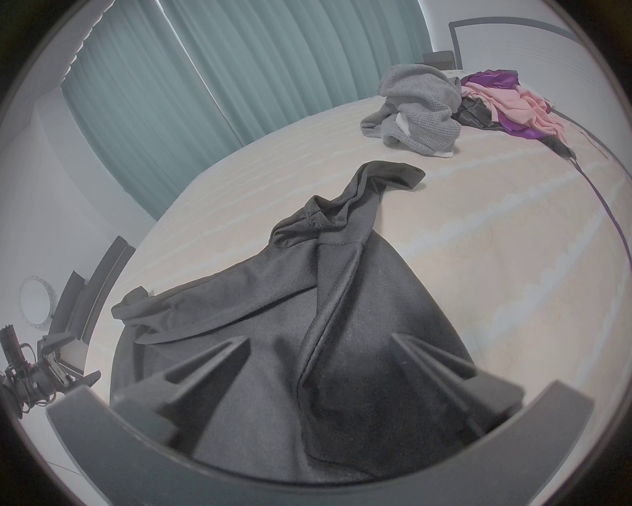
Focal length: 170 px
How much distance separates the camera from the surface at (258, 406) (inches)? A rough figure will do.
3

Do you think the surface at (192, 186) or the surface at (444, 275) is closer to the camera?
surface at (444, 275)

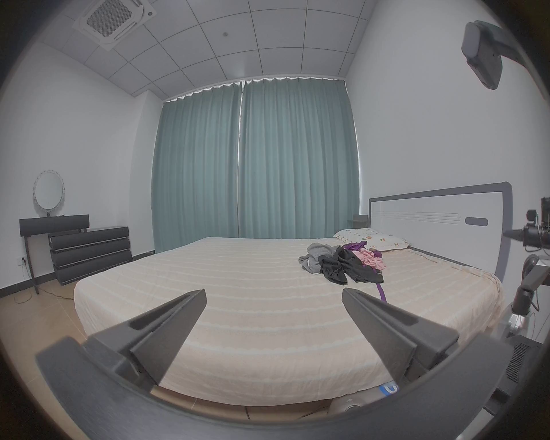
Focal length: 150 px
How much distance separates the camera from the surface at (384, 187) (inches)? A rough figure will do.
52

